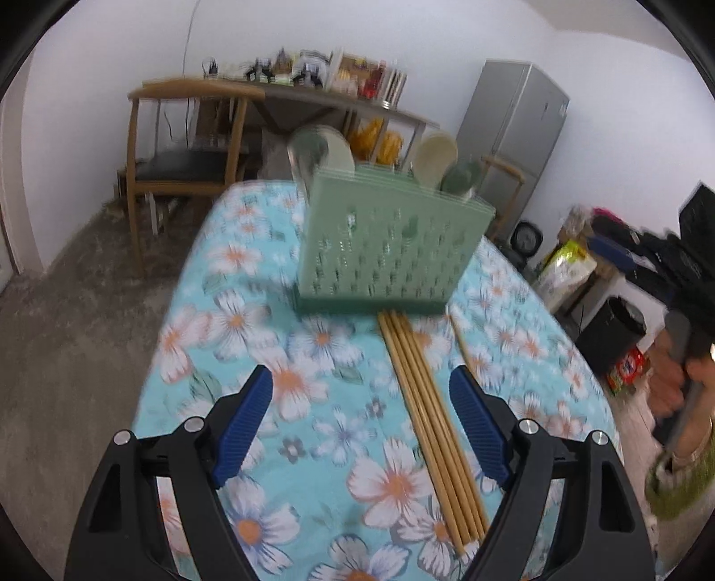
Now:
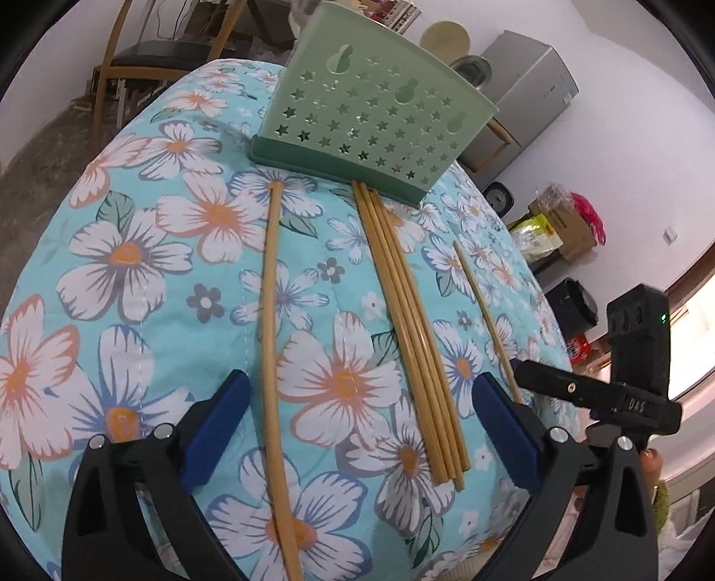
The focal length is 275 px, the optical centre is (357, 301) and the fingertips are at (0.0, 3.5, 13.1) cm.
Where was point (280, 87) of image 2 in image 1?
[306, 250]
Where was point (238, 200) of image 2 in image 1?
[297, 362]
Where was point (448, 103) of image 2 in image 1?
[449, 225]
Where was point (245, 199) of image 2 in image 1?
[302, 360]
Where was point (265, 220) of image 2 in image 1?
[322, 374]
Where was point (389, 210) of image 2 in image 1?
[418, 331]
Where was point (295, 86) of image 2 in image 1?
[317, 250]
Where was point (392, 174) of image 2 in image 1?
[415, 298]
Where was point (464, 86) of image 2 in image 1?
[459, 207]
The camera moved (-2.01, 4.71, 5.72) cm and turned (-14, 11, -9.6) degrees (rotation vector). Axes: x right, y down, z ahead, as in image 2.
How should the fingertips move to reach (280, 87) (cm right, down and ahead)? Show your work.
In image 1: (306, 250)
Lens distortion: too large to triangulate
Estimated depth ≈ 14.6 cm
Right of the camera ≈ -5.4 cm
Down from the camera ≈ -15.1 cm
From the fingertips = (right, down, depth) - fingertips = (-5.4, -15.1, 14.6) - (0.0, 3.5, 13.1) = (-5.4, -18.6, 1.5) cm
Would closing now pinch that exact spot? no
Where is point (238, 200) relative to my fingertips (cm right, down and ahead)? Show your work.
In image 1: (297, 362)
Lens distortion: too large to triangulate
Estimated depth ≈ 14.4 cm
Right of the camera ≈ -7.0 cm
Down from the camera ≈ -5.9 cm
From the fingertips = (right, down, depth) - fingertips = (-7.0, -5.9, 14.4) - (0.0, 3.5, 13.1) = (-7.0, -9.4, 1.3) cm
Would closing now pinch that exact spot? no
